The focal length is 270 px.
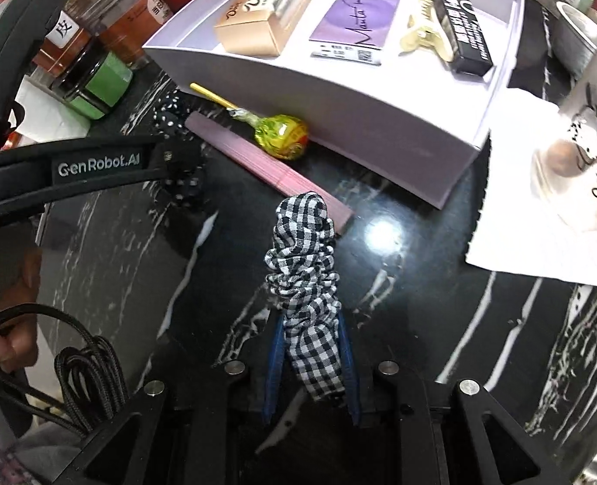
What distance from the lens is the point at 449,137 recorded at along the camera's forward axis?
76 mm

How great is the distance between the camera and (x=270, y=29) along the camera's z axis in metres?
0.138

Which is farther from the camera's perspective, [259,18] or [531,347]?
[259,18]

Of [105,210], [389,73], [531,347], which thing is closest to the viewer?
[531,347]

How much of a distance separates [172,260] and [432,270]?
15.2 centimetres

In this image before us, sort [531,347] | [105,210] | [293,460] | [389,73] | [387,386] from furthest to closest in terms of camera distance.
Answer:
[105,210]
[389,73]
[293,460]
[531,347]
[387,386]

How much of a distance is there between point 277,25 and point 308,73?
103 mm

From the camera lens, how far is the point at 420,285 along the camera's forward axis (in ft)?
0.399

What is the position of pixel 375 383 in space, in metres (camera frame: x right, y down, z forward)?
(0.023, 0.042, 0.071)

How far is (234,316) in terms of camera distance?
14.2cm

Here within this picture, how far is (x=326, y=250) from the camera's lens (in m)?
0.114

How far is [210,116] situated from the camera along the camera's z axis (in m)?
0.174

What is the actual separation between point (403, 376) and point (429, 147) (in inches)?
3.18

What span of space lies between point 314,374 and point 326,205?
72 mm

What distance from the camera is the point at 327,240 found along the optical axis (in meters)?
0.114

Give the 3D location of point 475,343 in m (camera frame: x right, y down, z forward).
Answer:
(0.090, 0.052, 0.109)

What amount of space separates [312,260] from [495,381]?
0.394 feet

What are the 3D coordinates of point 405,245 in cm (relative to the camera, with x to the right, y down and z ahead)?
(5.3, 0.2, 12.7)

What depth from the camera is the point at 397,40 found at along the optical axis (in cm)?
14.6

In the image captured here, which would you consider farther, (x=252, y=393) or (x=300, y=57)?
(x=300, y=57)

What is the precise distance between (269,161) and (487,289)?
0.440 ft

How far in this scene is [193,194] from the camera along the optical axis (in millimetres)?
147

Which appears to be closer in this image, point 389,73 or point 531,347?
point 531,347
